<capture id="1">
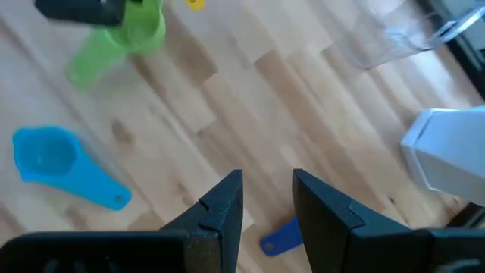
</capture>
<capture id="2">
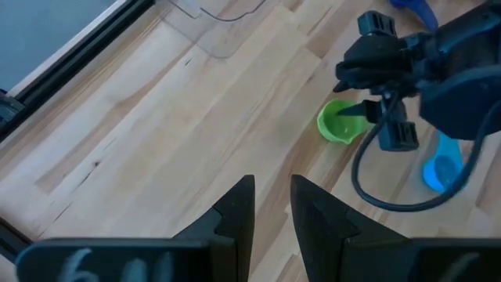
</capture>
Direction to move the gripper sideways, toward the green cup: right.
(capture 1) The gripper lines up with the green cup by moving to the left.
